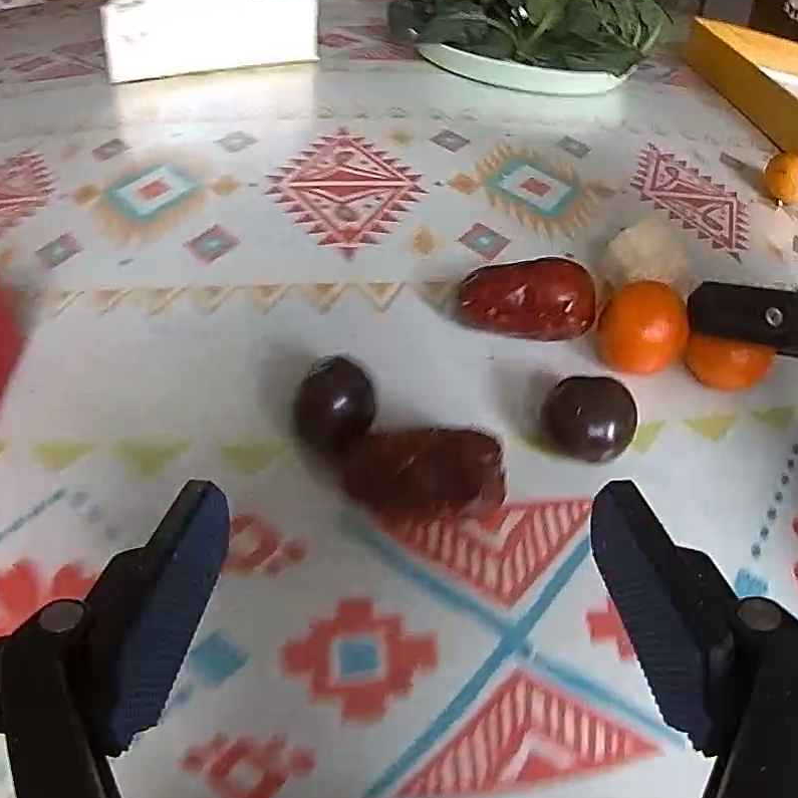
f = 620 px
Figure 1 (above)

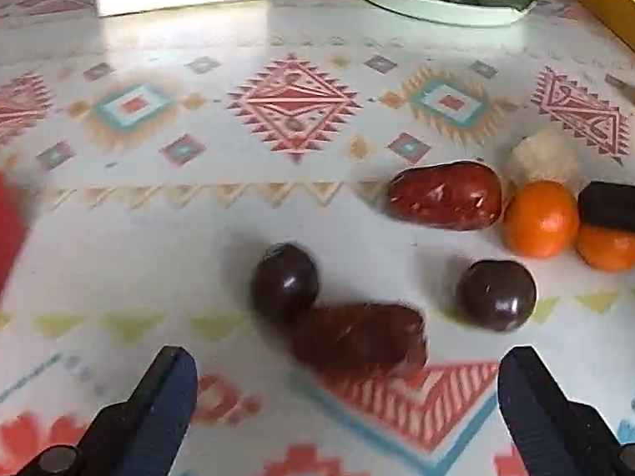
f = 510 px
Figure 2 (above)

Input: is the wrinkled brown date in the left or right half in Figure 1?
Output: Right
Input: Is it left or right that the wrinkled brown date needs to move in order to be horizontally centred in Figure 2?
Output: Left
